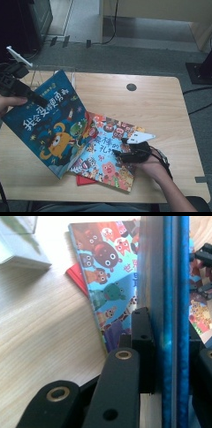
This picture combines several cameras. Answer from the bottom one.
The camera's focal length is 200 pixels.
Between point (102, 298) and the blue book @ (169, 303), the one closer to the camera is the blue book @ (169, 303).
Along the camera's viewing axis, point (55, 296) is 0.328 metres out.
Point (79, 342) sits 0.339 metres from the camera.
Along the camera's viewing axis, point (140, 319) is 0.102 metres out.
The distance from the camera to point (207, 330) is 0.428 metres.
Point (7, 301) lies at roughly 0.304 metres from the camera.
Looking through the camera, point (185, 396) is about 0.065 metres away.
